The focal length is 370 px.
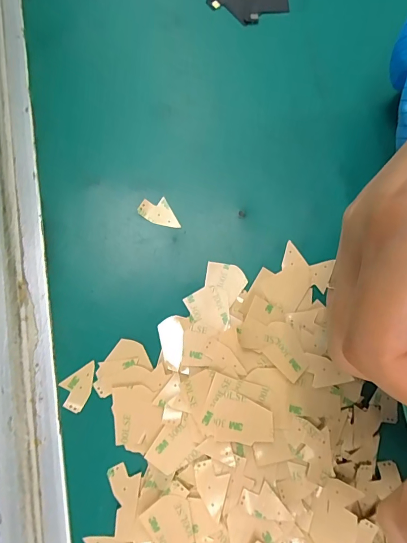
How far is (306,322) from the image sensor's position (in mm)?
209

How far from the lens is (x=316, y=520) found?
18.2 centimetres

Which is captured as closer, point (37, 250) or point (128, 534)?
point (128, 534)

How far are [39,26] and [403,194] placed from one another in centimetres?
26.0

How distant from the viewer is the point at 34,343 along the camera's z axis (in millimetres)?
207

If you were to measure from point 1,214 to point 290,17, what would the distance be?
0.228 meters

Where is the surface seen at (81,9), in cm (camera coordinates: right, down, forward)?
(-8.1, -17.4, 24.6)

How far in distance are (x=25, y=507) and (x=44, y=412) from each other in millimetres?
46

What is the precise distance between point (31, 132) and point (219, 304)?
0.159 meters

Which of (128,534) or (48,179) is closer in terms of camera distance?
(128,534)

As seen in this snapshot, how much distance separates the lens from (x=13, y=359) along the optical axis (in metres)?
0.203

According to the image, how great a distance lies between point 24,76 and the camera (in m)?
0.237

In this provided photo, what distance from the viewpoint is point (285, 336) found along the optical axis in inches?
7.92

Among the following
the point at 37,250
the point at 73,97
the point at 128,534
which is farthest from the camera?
the point at 73,97

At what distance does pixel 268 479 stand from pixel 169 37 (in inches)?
10.56

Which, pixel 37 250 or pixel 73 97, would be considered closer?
pixel 37 250

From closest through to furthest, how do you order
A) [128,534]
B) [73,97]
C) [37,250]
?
1. [128,534]
2. [37,250]
3. [73,97]

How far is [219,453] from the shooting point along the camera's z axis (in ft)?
0.610

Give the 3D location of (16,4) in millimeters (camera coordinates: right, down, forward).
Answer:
(-124, -177, 245)

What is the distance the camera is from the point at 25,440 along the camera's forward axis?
19.6 centimetres

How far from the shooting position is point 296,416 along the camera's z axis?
190 millimetres

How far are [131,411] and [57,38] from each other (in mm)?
240

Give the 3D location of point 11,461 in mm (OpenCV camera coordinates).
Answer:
(-101, 100, 195)
